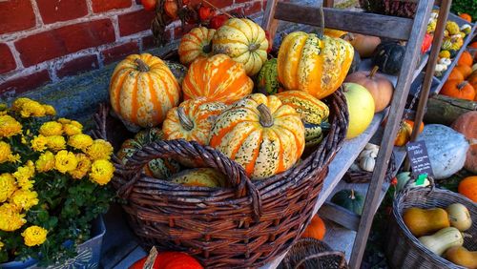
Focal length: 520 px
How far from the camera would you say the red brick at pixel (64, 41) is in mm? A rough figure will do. 1071
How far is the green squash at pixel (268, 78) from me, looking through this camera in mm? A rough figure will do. 1133
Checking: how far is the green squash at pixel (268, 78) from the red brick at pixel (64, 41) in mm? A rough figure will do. 434
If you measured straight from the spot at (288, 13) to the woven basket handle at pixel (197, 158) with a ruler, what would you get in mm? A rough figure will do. 616
